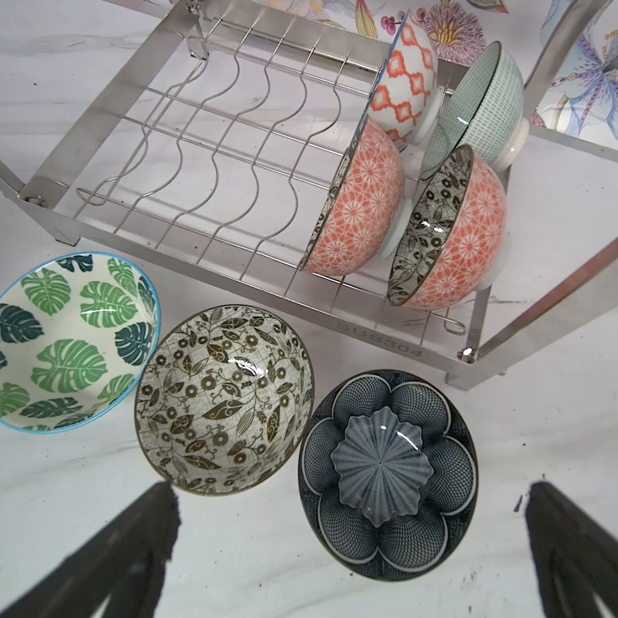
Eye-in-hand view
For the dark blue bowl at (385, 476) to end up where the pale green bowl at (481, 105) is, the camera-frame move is 0.07 metres to the right, 0.25 metres up and 0.00 metres back.
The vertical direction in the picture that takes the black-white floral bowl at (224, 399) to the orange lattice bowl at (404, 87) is up.
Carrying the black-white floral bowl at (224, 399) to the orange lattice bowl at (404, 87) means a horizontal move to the right in the frame.
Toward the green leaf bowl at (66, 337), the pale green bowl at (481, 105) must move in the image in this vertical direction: down.
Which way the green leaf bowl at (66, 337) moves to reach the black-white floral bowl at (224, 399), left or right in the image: right.
